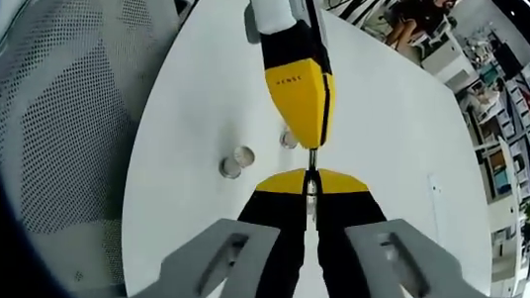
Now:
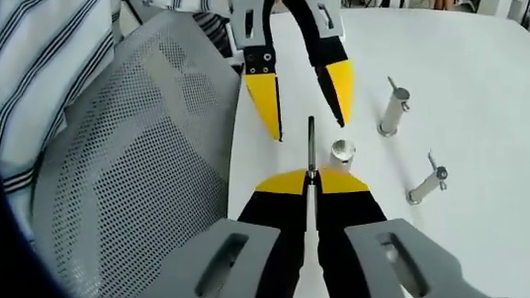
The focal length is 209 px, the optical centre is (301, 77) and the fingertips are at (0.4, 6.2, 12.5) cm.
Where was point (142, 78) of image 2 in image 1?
[89, 3]
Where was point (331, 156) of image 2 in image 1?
[232, 158]
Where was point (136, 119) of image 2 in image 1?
[70, 48]
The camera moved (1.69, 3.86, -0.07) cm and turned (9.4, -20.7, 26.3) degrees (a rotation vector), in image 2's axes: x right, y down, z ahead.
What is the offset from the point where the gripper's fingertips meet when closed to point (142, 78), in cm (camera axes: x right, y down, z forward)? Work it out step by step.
In image 1: (89, 3)
Lens distortion: too large to triangulate
Depth by eye ≈ 18.4 cm
Right of the camera ≈ -17.7 cm
Down from the camera ≈ 0.1 cm
From the fingertips = (right, down, depth) - fingertips = (-17.7, 0.1, 18.4) - (0.4, 6.2, 12.5) = (-18.1, -6.1, 5.9) cm
Between the fingers? no
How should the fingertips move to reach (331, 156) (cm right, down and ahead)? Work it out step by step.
In image 1: (232, 158)
Lens distortion: too large to triangulate
Depth by eye ≈ 16.4 cm
Right of the camera ≈ 2.5 cm
Down from the camera ≈ 6.6 cm
From the fingertips = (right, down, depth) - fingertips = (2.5, 6.6, 16.4) - (0.4, 6.2, 12.5) = (2.1, 0.4, 3.9) cm
Between the fingers? no
